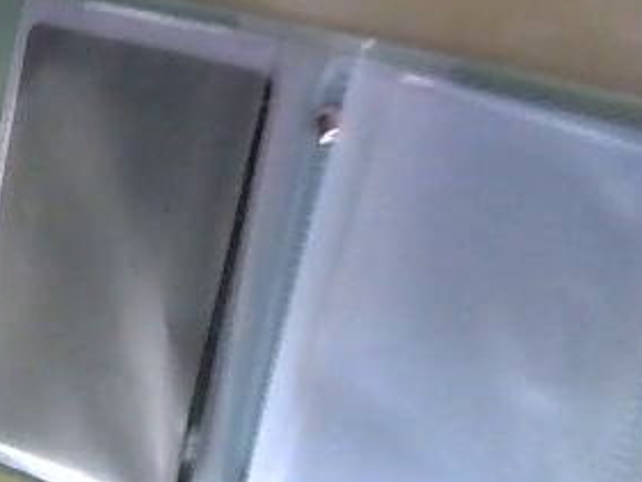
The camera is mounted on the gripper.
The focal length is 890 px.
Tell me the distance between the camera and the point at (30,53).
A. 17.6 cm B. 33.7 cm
A. 17.6 cm
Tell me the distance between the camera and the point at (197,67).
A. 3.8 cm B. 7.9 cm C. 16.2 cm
C. 16.2 cm
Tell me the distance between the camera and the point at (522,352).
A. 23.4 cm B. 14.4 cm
B. 14.4 cm
